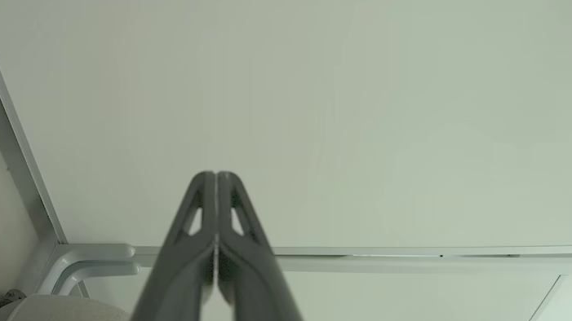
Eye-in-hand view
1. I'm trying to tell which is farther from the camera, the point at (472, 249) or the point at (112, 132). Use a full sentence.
Of the pair the point at (472, 249) and the point at (112, 132), the one farther out is the point at (472, 249).
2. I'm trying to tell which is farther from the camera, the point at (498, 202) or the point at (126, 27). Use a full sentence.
Of the pair the point at (498, 202) and the point at (126, 27), the one farther out is the point at (498, 202).
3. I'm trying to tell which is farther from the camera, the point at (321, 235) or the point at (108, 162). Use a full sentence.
Of the pair the point at (321, 235) and the point at (108, 162), the one farther out is the point at (321, 235).
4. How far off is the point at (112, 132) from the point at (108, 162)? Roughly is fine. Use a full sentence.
A straight line from the point at (108, 162) to the point at (112, 132) would be 3 in long.
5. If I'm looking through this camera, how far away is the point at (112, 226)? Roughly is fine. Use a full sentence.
Seen from the camera, the point at (112, 226) lies at a depth of 33 in.
